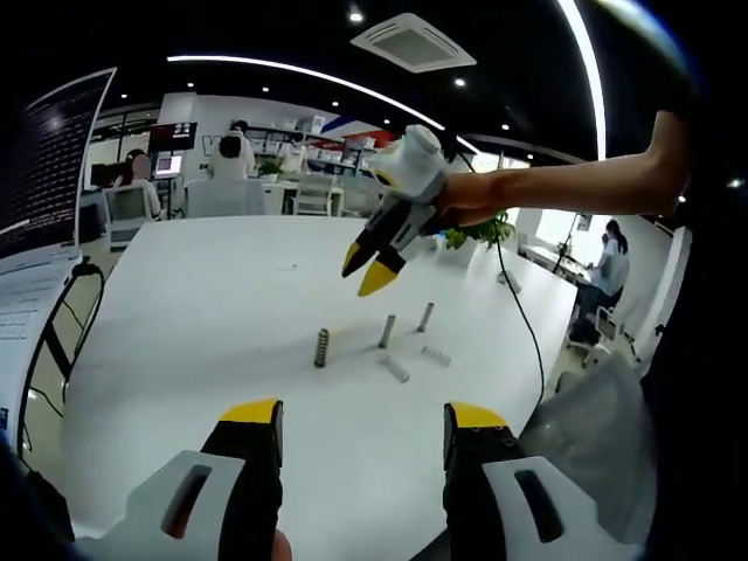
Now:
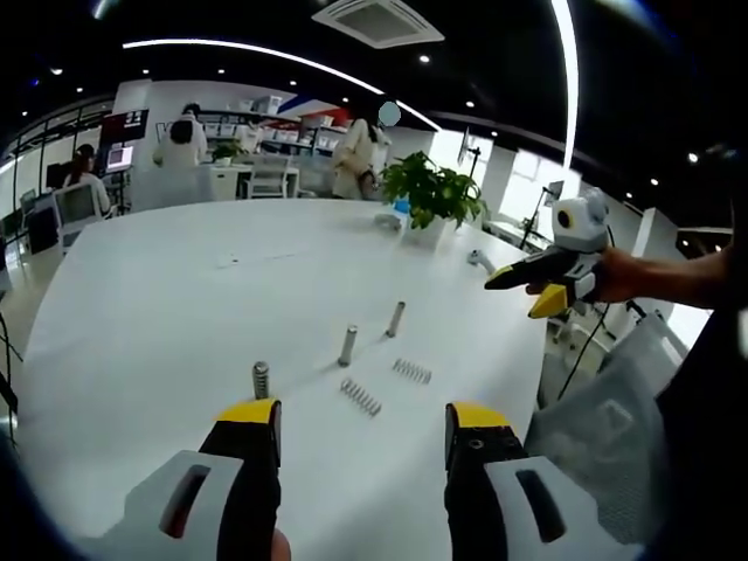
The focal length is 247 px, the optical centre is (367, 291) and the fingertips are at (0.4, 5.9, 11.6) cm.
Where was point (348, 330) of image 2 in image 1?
[389, 316]
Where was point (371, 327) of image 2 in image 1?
[404, 322]
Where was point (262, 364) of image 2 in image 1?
[324, 330]
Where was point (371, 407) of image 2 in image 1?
[401, 376]
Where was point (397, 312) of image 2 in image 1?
[427, 311]
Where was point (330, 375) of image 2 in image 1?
[369, 354]
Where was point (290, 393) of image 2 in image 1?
[338, 361]
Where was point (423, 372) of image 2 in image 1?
[445, 358]
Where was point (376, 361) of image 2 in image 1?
[408, 347]
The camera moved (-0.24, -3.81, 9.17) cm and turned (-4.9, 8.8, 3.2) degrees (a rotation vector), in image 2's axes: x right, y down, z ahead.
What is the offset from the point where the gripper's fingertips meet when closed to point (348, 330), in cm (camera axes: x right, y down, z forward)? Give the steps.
Same point in image 1: (389, 316)
Lens distortion: small
Corrected for the turn = (389, 316) rotated by (4.9, -8.8, -3.2) degrees = (352, 295)
Disparity in y = 295 - 330 = -35 px
Pixels from centre = 295 - 291 = 4 px
Depth = (focal length * move down - pixels from centre * move ahead) / disparity = (247 * (-3.81) - 4 * 9.17) / (-35) = (-941.07 - 36.68) / (-35) = -977.75 / (-35) = 27.9 cm
Right of the camera = (x - centre x) * depth / focal length = (348 - 367) * 27.9 / 247 = -2.1 cm
Down from the camera = (y - centre y) * depth / focal length = (330 - 291) * 27.9 / 247 = 4.4 cm
Offset = (right, down, depth) - fingertips = (-2.1, 4.4, 27.9) - (0.4, 5.9, 11.6) = (-2.5, -1.5, 16.3) cm
Between the fingers? no
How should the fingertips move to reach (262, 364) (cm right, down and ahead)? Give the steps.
Same point in image 1: (324, 330)
Lens distortion: too large to triangulate
Depth by eye ≈ 19.9 cm
Right of the camera ≈ -9.3 cm
Down from the camera ≈ 6.4 cm
Offset = (right, down, depth) - fingertips = (-9.3, 6.4, 19.9) - (0.4, 5.9, 11.6) = (-9.7, 0.5, 8.3) cm
Between the fingers? no
